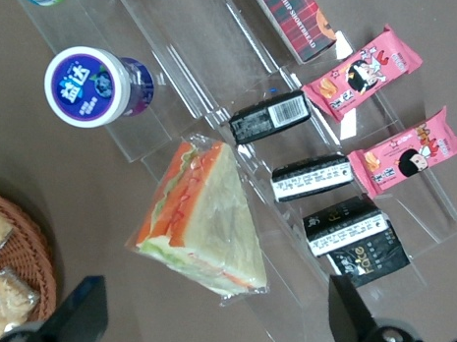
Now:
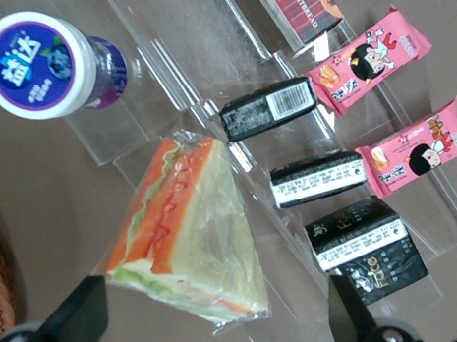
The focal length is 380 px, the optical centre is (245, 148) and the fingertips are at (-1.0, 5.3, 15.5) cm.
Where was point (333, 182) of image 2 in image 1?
[324, 181]
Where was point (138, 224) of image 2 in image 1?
[160, 209]
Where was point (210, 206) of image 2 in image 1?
[217, 198]
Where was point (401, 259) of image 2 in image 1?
[385, 250]
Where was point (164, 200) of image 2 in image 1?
[180, 192]
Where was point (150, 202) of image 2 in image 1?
[170, 193]
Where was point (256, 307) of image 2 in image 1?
[254, 282]
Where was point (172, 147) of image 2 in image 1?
[189, 149]
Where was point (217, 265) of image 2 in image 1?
[220, 244]
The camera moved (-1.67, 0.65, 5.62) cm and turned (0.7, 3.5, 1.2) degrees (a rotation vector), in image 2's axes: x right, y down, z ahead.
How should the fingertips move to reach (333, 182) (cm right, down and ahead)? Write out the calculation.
Match in image 1: (324, 181)
Lens distortion: small
Without the rotation = (324, 181) rotated by (-0.7, -3.5, -1.2) degrees = (301, 184)
Parallax in x = 301 - 333 = -32 px
Pixels from centre = 301 - 245 = 56 px
Depth = (focal length * move right - pixels from centre * move ahead) / parallax = (380 * (-1.67) - 56 * 5.62) / (-32) = (-634.6 - 314.72) / (-32) = -949.32 / (-32) = 29.7 cm
Right of the camera = (x - centre x) * depth / focal length = (333 - 245) * 29.7 / 380 = 6.9 cm
Down from the camera = (y - centre y) * depth / focal length = (182 - 148) * 29.7 / 380 = 2.7 cm
Offset = (right, down, depth) - fingertips = (6.9, 2.7, 29.7) - (-1.0, 5.3, 15.5) = (7.9, -2.6, 14.2) cm
Between the fingers? no
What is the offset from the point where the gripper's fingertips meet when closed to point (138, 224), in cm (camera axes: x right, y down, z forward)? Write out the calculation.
Match in image 1: (160, 209)
Lens distortion: small
Without the rotation = (160, 209) rotated by (-0.7, -3.5, -1.2) degrees = (136, 217)
Parallax in y = 217 - 224 = -7 px, too small to triangulate
Depth: about 21.1 cm
Right of the camera = (x - centre x) * depth / focal length = (138 - 245) * 21.1 / 380 = -5.9 cm
Down from the camera = (y - centre y) * depth / focal length = (224 - 148) * 21.1 / 380 = 4.2 cm
Offset = (right, down, depth) - fingertips = (-5.9, 4.2, 21.1) - (-1.0, 5.3, 15.5) = (-4.9, -1.1, 5.6) cm
Between the fingers? no
